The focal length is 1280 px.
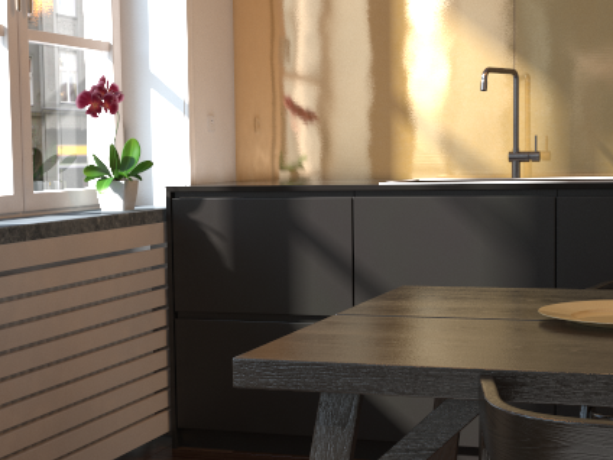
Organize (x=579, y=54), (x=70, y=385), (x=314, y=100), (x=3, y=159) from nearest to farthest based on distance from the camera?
(x=70, y=385) < (x=579, y=54) < (x=314, y=100) < (x=3, y=159)

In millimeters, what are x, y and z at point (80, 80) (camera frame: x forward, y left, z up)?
(52419, 9314, 6146)

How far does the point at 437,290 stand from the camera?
2902 mm

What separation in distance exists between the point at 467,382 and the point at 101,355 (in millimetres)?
2158

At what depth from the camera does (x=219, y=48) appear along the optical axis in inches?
187

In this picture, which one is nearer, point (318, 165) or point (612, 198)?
point (612, 198)

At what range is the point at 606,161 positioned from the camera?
449 cm

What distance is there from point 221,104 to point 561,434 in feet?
11.0

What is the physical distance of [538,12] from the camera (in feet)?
14.9

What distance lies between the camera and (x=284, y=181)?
4.61m

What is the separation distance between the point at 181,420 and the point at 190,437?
0.08 metres

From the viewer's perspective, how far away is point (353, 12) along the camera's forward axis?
474 centimetres

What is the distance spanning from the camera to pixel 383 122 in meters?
4.73

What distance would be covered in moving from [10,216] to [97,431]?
0.70m

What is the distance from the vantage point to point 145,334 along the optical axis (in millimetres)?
4241

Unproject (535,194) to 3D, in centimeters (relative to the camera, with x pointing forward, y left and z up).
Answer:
(389, -69, 11)

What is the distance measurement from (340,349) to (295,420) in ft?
7.04

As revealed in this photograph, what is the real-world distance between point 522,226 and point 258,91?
1.39 meters

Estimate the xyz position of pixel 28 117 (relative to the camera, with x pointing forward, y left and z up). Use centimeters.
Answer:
(389, 85, 34)

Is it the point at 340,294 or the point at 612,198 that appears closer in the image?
the point at 612,198

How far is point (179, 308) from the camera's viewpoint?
14.0 feet

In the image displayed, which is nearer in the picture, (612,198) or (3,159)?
(612,198)

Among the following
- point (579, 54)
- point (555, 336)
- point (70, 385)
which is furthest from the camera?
point (579, 54)
